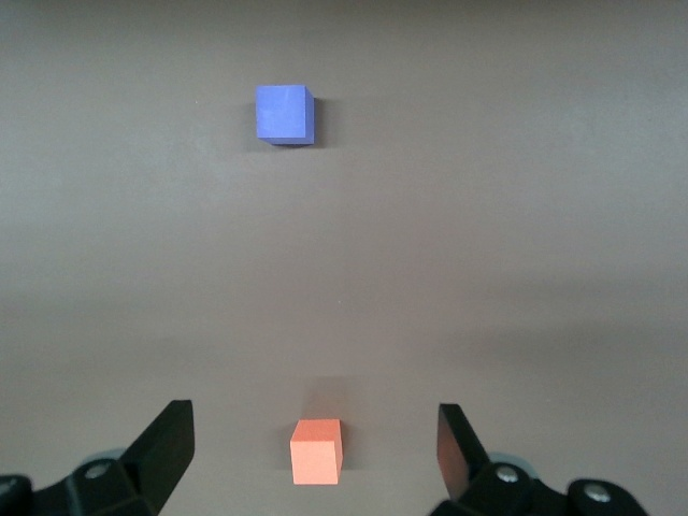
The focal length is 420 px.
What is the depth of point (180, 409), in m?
0.142
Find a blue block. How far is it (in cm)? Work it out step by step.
Pixel: (285, 106)
Edge pixels: (256, 115), (313, 115)
Size in pixels = 313 − 256 = 57 px
True size ≈ 6.8 cm
Distance from the camera = focal length × true size / size in pixels = 420 × 6.8 / 57 = 50.1 cm
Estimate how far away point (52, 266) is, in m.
0.605
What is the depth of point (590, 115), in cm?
51.5
